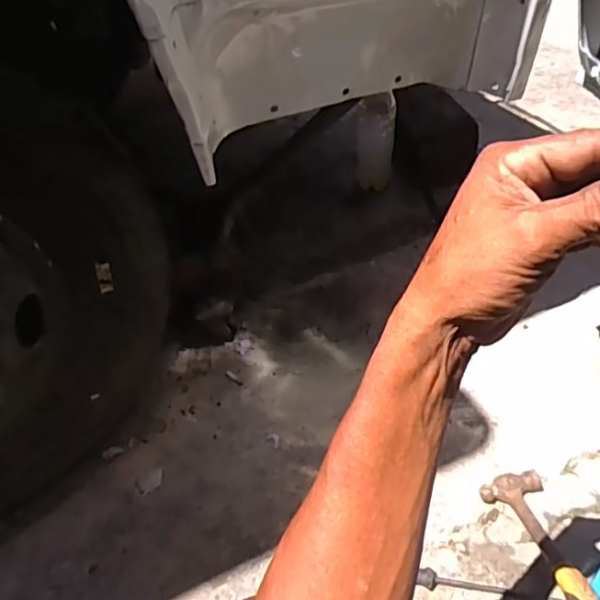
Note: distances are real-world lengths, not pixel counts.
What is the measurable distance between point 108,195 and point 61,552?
501mm

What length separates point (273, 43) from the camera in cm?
65.6

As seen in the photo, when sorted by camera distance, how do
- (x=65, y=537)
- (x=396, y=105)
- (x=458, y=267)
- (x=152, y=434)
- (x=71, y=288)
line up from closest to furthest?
(x=458, y=267) → (x=71, y=288) → (x=65, y=537) → (x=152, y=434) → (x=396, y=105)

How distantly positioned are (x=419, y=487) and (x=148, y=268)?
53.2cm

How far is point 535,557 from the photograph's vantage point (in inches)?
29.90

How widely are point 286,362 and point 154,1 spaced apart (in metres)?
0.70

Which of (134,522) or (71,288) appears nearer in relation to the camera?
(71,288)

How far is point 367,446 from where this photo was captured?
0.976 feet

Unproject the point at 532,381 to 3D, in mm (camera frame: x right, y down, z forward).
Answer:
(423, 148, 1006)

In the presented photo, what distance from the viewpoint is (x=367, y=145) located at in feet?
4.24

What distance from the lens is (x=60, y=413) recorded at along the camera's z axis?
2.580ft

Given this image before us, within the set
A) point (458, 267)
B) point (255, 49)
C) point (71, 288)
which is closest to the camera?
point (458, 267)

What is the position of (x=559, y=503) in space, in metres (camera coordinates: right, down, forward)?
(0.382, 0.299, 0.816)

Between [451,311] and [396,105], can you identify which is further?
[396,105]

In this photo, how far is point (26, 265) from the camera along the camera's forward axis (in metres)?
0.64

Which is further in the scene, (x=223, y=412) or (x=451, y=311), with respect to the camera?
(x=223, y=412)

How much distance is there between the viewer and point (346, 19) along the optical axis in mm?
711

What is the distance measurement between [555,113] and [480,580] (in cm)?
153.8

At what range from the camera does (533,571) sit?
0.75m

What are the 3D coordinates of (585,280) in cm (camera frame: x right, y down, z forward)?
(60.7, -4.1, 117.4)

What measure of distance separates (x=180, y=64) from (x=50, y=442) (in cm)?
55.7

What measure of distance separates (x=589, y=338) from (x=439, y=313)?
93.4 centimetres

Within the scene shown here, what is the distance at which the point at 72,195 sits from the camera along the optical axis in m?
0.64
